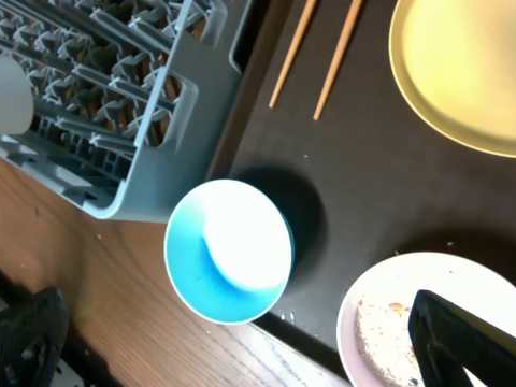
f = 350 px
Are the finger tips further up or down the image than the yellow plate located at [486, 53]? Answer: In the image, the finger tips appear further down.
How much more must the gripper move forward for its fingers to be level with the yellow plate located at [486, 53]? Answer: Roughly 20.0 cm ahead of the tips.
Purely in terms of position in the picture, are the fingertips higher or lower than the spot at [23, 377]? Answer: In the picture, the fingertips appear higher than the spot at [23, 377].
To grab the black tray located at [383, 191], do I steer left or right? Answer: Should be right.
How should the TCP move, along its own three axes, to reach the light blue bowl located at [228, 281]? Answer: You'd move 0.6 cm left, 14.6 cm down and 19.8 cm forward.
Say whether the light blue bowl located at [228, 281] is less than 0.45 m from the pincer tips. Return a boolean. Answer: True
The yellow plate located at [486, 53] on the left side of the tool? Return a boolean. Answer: False
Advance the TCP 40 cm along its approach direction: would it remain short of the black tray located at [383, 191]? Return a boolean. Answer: False
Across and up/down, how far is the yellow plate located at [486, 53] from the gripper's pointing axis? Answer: To line the gripper up with the yellow plate located at [486, 53] in its own frame, it should move 18.3 cm right and 5.9 cm up.
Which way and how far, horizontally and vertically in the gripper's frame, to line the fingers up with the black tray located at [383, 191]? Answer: To line the gripper up with the black tray located at [383, 191] in its own frame, it should move 11.9 cm right and 4.5 cm down.
